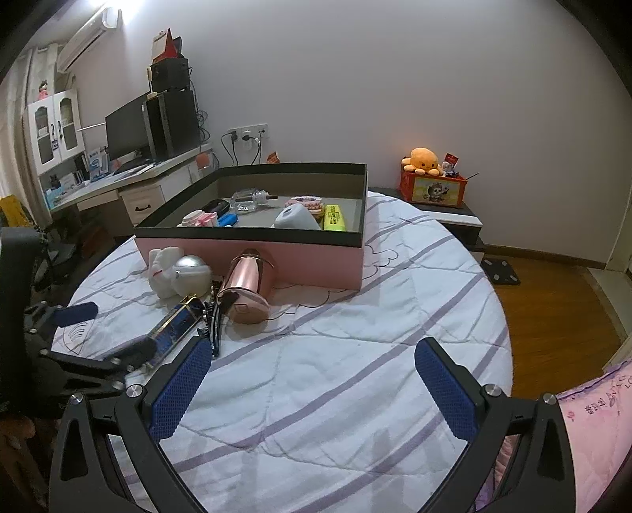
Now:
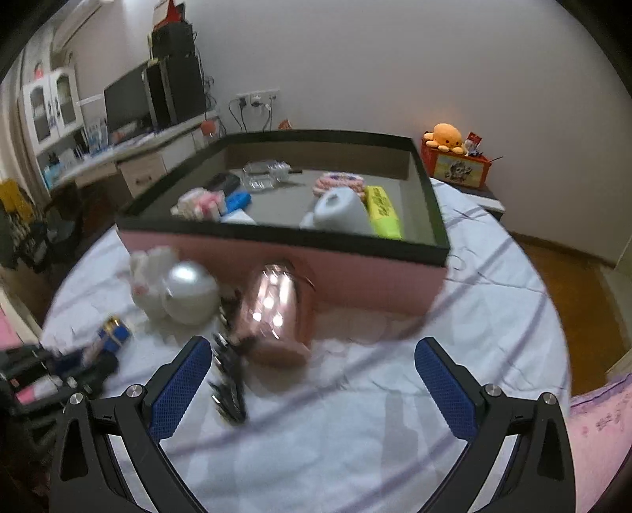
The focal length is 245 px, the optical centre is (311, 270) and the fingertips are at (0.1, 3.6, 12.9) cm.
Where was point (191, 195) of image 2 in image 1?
[192, 214]
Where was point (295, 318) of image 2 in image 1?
[258, 281]
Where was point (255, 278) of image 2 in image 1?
[234, 263]
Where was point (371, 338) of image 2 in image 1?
[315, 303]
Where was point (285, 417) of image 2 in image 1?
[249, 352]
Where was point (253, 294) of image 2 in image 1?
[232, 272]
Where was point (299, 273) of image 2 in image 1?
[263, 257]
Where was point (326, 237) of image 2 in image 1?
[281, 233]
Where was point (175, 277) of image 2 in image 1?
[182, 264]
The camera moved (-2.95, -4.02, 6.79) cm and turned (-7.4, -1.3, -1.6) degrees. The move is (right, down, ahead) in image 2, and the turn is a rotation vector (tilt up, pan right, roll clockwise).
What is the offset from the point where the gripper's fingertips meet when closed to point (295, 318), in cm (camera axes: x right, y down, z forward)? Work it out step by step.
In image 1: (258, 281)
Lens distortion: small
With the camera's turn undone = (258, 281) rotated by (7.4, 1.3, 1.6) degrees = (264, 248)
Parallax in y = 248 - 318 = -70 px
Pixels from centre = 248 - 270 = -22 px
Depth = (focal length * move down - pixels from centre * move ahead) / parallax = (245 * (-4.02) - (-22) * 6.79) / (-70) = (-984.9 - (-149.38)) / (-70) = -835.52 / (-70) = 11.9 cm
Right of the camera = (x - centre x) * depth / focal length = (295 - 311) * 11.9 / 245 = -0.8 cm
Down from the camera = (y - centre y) * depth / focal length = (318 - 270) * 11.9 / 245 = 2.3 cm
From the fingertips = (right, down, depth) - fingertips = (-0.8, 2.3, 11.9) - (0.1, 3.6, 12.9) = (-0.9, -1.3, -1.0) cm
Between the fingers? maybe
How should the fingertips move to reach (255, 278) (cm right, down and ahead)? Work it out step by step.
In image 1: (234, 263)
Lens distortion: small
With the camera's turn undone = (234, 263) rotated by (7.4, 1.3, 1.6) degrees = (240, 229)
Parallax in y = 229 - 278 = -49 px
Pixels from centre = 229 - 270 = -41 px
Depth = (focal length * move down - pixels from centre * move ahead) / parallax = (245 * (-4.02) - (-41) * 6.79) / (-49) = (-984.9 - (-278.39)) / (-49) = -706.51 / (-49) = 14.4 cm
Right of the camera = (x - centre x) * depth / focal length = (255 - 311) * 14.4 / 245 = -3.3 cm
Down from the camera = (y - centre y) * depth / focal length = (278 - 270) * 14.4 / 245 = 0.5 cm
From the fingertips = (right, down, depth) - fingertips = (-3.3, 0.5, 14.4) - (0.1, 3.6, 12.9) = (-3.4, -3.1, 1.5) cm
Between the fingers? no
